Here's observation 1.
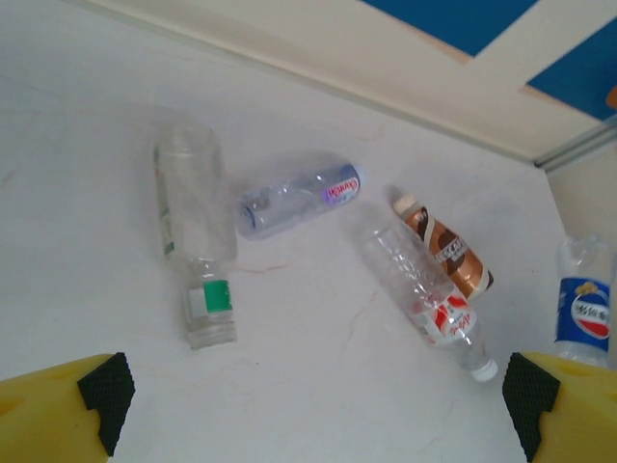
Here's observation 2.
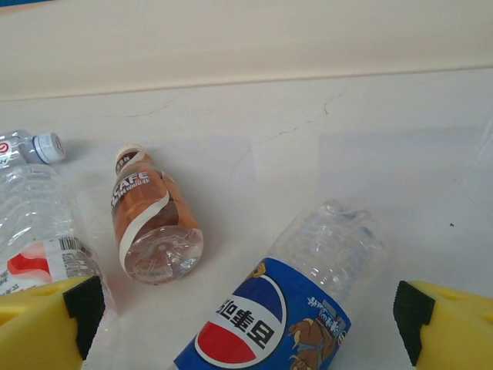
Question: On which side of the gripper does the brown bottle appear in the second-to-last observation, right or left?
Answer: Right.

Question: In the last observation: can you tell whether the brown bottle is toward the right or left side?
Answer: Left.

